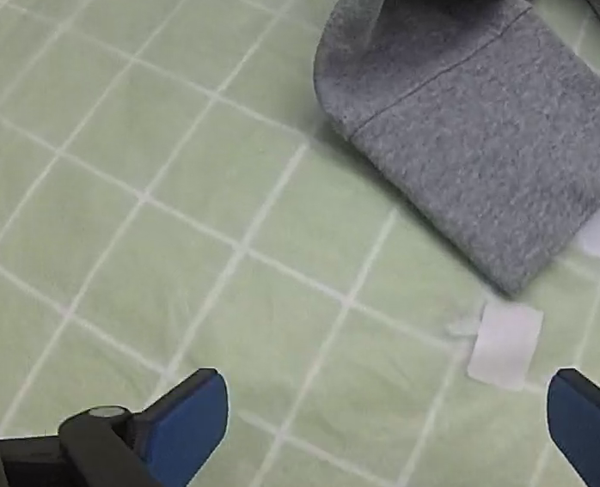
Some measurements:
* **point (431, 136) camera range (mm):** 213
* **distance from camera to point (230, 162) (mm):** 213
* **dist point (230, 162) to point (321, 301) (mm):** 57
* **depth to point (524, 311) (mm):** 196
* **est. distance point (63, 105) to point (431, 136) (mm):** 133
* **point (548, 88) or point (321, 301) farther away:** point (548, 88)
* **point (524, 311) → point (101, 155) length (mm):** 151
